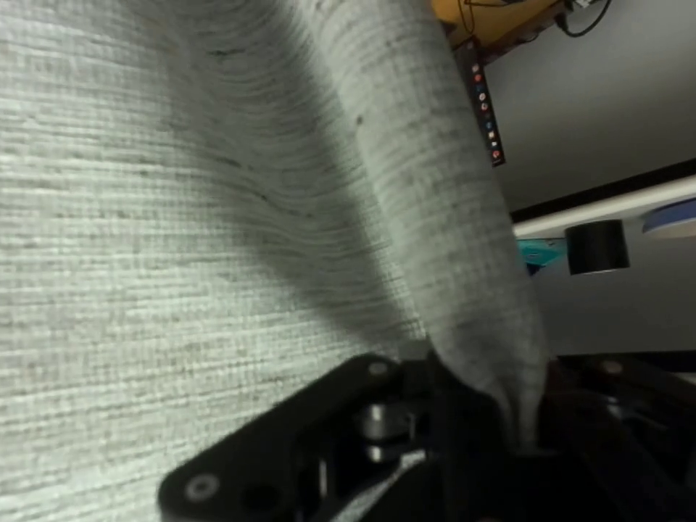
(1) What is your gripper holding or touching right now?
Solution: A light grey cloth
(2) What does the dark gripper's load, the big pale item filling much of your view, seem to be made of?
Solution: It seems to be made of woven fabric.
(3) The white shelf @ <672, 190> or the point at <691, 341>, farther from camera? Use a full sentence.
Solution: Between the white shelf @ <672, 190> and the point at <691, 341>, the object deeper in the scene is the point at <691, 341>.
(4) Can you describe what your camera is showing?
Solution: A black gripper is pinching a pale grey, woven cloth that fills most of the view, with a white shelf holding a few items, a grey wall and part of a wooden surface with cables in the background.
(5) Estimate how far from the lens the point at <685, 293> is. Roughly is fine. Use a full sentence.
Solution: Relative to the camera, the point at <685, 293> sits at a depth of 1.2 meters.
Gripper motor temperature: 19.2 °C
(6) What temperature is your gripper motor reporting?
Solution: My gripper motor is reporting 19.2 °C.
